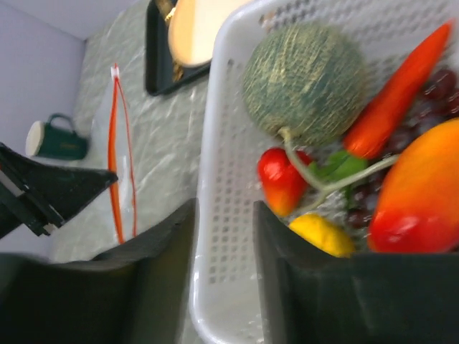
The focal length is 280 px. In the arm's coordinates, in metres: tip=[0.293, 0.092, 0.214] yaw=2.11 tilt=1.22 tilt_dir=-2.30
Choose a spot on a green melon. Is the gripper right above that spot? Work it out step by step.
Green melon: pixel (305, 73)
Going straight down, the gripper lands at: (333, 220)
Gap right in the image ≈ 0.015 m, after correcting for the viewing angle (in raw pixels, the point is left of the landing spot)
Gap up in the image ≈ 0.111 m
Image right, in the arm's axes = (cos(yaw), sin(yaw)) = (cos(2.11), sin(2.11)) = (-0.513, 0.858)
Image up, in the arm's axes = (-sin(yaw), cos(yaw)) = (-0.858, -0.513)
Move = gap right · image right + gap up · image up = 0.015 · (-0.513, 0.858) + 0.111 · (-0.858, -0.513) = (-0.103, -0.044) m
Target = tip + move = (0.293, 0.092) + (-0.103, -0.044) = (0.190, 0.048) m
Length of the move = √((-0.103)² + (-0.044)²) = 0.112 m
Lined up (within 0.02 m)? 0.112 ≥ 0.02, so no
